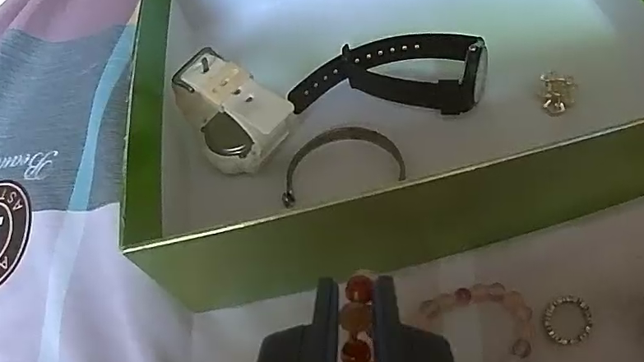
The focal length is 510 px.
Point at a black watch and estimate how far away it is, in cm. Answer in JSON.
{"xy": [449, 95], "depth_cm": 24.5}
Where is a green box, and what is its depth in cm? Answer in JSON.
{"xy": [431, 217], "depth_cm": 18.0}
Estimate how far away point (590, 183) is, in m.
0.190
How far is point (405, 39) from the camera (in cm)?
27.1
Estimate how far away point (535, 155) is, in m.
0.160
